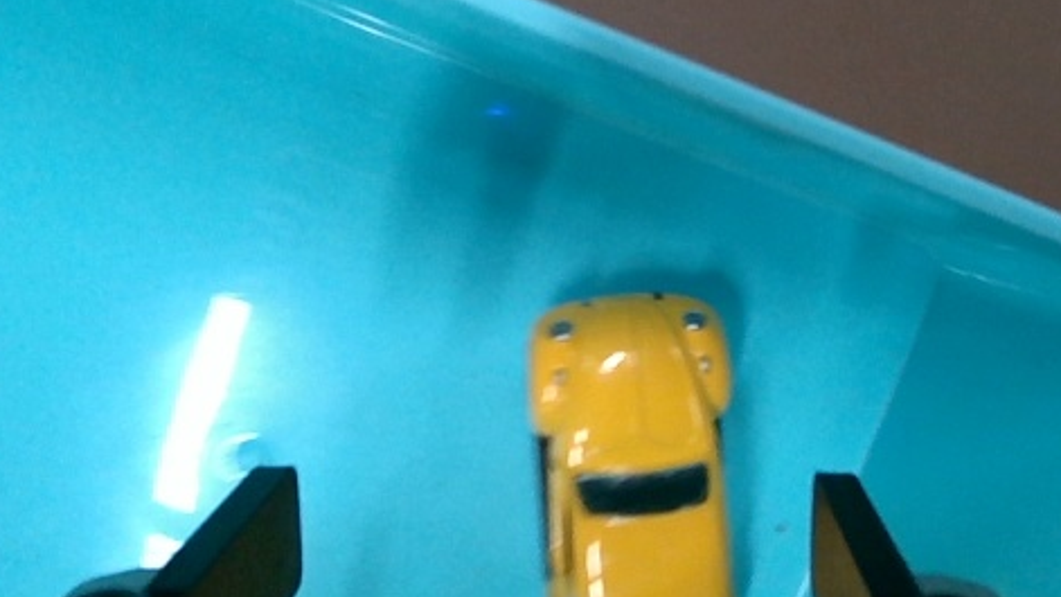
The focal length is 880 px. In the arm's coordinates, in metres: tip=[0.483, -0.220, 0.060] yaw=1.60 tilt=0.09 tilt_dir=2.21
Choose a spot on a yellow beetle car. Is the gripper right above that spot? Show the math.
Yellow beetle car: pixel (634, 496)
Spot straight below the gripper: (562, 418)
Offset right in the picture ≈ 0.015 m
Offset up in the picture ≈ -0.017 m
Picture right, in the arm's axes = (cos(yaw), sin(yaw)) = (cos(1.60), sin(1.60)) = (-0.029, 1.000)
Picture up, in the arm's axes = (-sin(yaw), cos(yaw)) = (-1.000, -0.029)
Move = offset right × picture right + offset up × picture up = 0.015 × (-0.029, 1.000) + (-0.017) × (-1.000, -0.029) = (0.017, 0.015) m
Goal = tip + move = (0.483, -0.220) + (0.017, 0.015) = (0.500, -0.205) m
Length of the move = √(0.017² + 0.015²) = 0.023 m
Lined up (within 0.02 m)? 0.023 ≥ 0.02, so no
